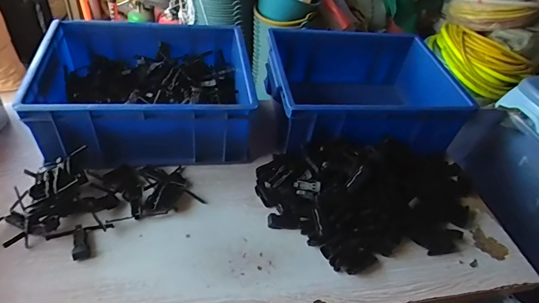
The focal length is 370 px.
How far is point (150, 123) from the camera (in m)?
0.605
